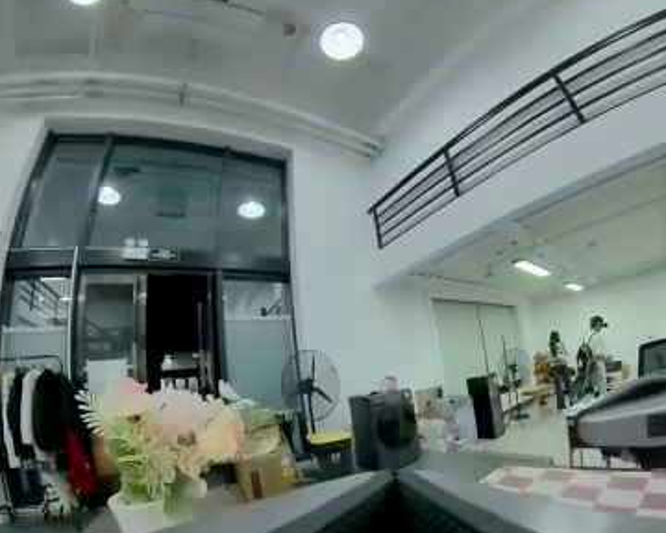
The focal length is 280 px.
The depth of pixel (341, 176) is 4.56 metres.
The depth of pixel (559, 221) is 2.71 metres.
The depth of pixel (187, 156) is 3.90 metres.
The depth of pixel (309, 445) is 2.21 metres.
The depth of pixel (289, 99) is 4.26 metres.
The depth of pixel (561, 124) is 2.07 metres.
